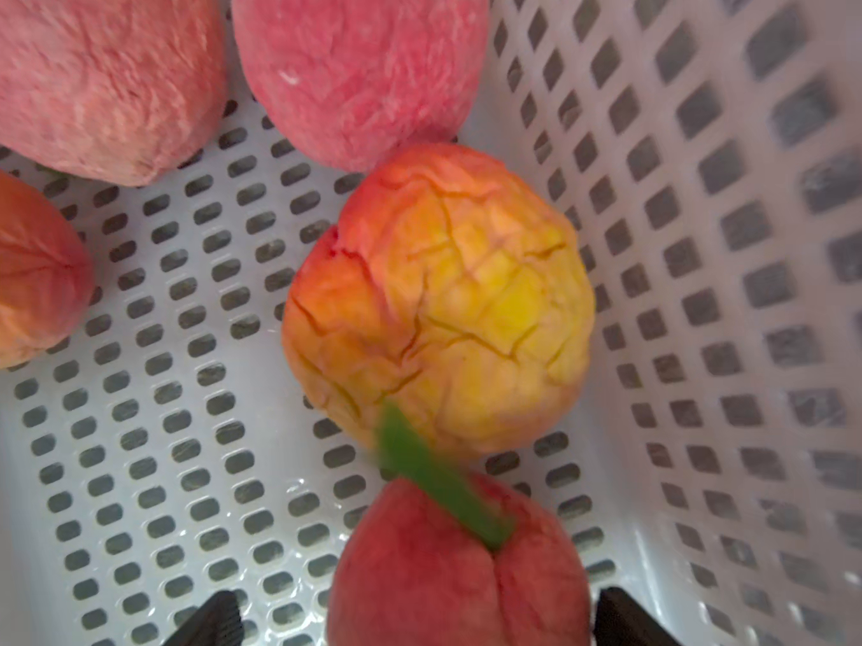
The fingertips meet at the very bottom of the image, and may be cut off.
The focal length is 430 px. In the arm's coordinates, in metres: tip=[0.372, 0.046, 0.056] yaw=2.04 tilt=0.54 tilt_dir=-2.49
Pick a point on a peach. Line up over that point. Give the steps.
Peach: pixel (459, 622)
Where the gripper would land: (413, 618)
Gap right in the picture ≈ 0.010 m
Gap up in the picture ≈ 0.008 m
Picture right, in the arm's axes = (cos(yaw), sin(yaw)) = (cos(2.04), sin(2.04)) = (-0.452, 0.892)
Picture up, in the arm's axes = (-sin(yaw), cos(yaw)) = (-0.892, -0.452)
Move = gap right × picture right + gap up × picture up = 0.010 × (-0.452, 0.892) + 0.008 × (-0.892, -0.452) = (-0.012, 0.005) m
New position = tip + move = (0.372, 0.046) + (-0.012, 0.005) = (0.360, 0.051) m
Length of the move = √((-0.012)² + 0.005²) = 0.013 m
Lined up to begin with (within 0.02 m)? 0.013 < 0.02, so yes
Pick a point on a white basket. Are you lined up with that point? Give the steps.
White basket: pixel (800, 331)
Where the gripper would land: (413, 618)
Gap right in the picture ≈ 0.066 m
Gap up in the picture ≈ 0.056 m
Picture right, in the arm's axes = (cos(yaw), sin(yaw)) = (cos(2.04), sin(2.04)) = (-0.452, 0.892)
Picture up, in the arm's axes = (-sin(yaw), cos(yaw)) = (-0.892, -0.452)
Move = gap right × picture right + gap up × picture up = 0.066 × (-0.452, 0.892) + 0.056 × (-0.892, -0.452) = (-0.080, 0.034) m
New position = tip + move = (0.372, 0.046) + (-0.080, 0.034) = (0.292, 0.080) m
Length of the move = √((-0.080)² + 0.034²) = 0.087 m
Lined up (within 0.02 m)? 0.087 ≥ 0.02, so no
